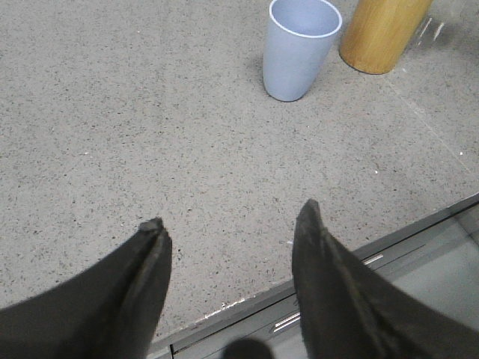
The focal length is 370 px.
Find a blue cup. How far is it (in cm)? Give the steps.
Pixel: (303, 26)
Opposite edges: (265, 45), (327, 53)
Size in the image = sqrt((327 - 265)^2 + (53 - 45)^2) = 63 px
Real size ≈ 6.7 cm
Distance from the camera = focal length * real size / size in the image = 370 * 6.7 / 63 = 39.3 cm
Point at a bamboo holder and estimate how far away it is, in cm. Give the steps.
Pixel: (383, 25)
Opposite edges: (354, 13), (407, 41)
Size in the image = sqrt((407 - 354)^2 + (41 - 13)^2) = 60 px
Real size ≈ 7.6 cm
Distance from the camera = focal length * real size / size in the image = 370 * 7.6 / 60 = 46.9 cm
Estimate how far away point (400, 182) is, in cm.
40.6
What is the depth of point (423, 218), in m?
0.383
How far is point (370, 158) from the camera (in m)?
0.420
